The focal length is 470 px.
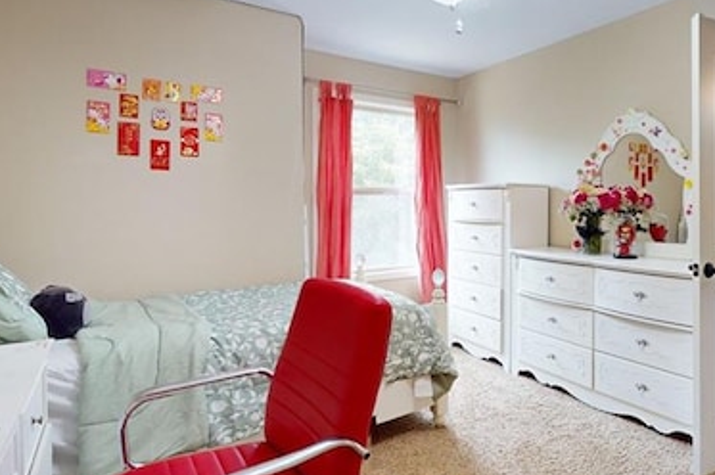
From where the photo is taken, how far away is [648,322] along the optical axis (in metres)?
2.39

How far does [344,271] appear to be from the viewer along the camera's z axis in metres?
4.10

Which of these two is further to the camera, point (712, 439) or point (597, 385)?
point (597, 385)

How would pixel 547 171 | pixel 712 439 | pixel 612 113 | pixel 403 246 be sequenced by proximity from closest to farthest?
1. pixel 712 439
2. pixel 612 113
3. pixel 547 171
4. pixel 403 246

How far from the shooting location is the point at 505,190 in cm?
344

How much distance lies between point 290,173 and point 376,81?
134cm

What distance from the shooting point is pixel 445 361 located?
8.38 ft

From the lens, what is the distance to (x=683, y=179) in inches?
103

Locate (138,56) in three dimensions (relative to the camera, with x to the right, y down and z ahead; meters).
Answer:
(-1.27, -1.10, 3.02)

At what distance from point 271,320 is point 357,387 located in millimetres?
1251

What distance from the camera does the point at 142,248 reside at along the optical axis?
310 centimetres

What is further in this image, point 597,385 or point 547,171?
point 547,171

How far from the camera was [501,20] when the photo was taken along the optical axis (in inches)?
122

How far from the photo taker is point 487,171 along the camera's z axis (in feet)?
14.1

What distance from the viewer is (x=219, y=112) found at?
326cm

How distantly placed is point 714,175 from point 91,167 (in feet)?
10.8

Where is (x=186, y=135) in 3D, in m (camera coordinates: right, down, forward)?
(-1.04, -0.67, 3.18)

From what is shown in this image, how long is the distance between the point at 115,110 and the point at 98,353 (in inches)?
63.5

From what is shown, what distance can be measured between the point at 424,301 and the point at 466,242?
84 centimetres

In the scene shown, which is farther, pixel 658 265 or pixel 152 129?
pixel 152 129

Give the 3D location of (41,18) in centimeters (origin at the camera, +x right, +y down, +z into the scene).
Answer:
(-167, -120, 278)

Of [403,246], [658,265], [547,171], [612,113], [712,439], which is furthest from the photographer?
[403,246]

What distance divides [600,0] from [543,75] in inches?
37.8
